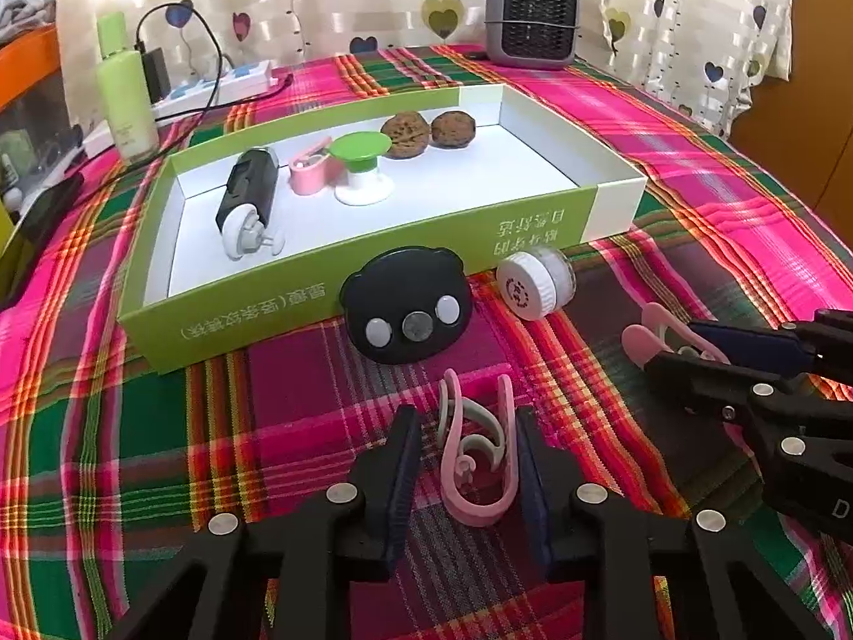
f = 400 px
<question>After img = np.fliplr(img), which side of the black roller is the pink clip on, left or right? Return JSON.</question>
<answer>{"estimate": "left"}</answer>
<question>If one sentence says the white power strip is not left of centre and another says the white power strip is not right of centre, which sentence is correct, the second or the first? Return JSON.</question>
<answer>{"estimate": "the second"}</answer>
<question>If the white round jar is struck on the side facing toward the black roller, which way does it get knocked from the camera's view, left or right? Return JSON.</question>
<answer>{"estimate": "right"}</answer>
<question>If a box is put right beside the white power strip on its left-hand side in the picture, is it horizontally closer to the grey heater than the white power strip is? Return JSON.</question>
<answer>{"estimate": "no"}</answer>
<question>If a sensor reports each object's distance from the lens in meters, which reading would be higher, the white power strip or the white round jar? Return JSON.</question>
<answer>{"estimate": "the white power strip"}</answer>
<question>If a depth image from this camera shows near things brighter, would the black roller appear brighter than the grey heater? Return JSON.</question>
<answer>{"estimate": "yes"}</answer>
